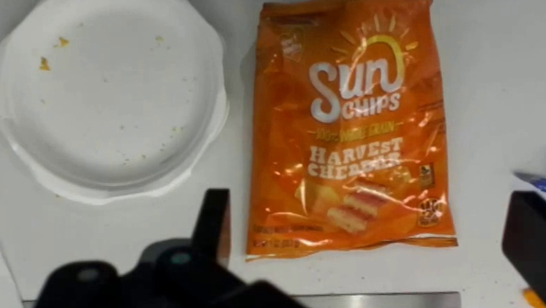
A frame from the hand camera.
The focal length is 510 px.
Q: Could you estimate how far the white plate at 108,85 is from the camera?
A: 331 mm
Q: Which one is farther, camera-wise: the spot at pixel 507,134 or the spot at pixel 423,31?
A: the spot at pixel 507,134
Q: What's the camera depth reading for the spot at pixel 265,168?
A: 303 mm
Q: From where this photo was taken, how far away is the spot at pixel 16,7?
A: 332 mm
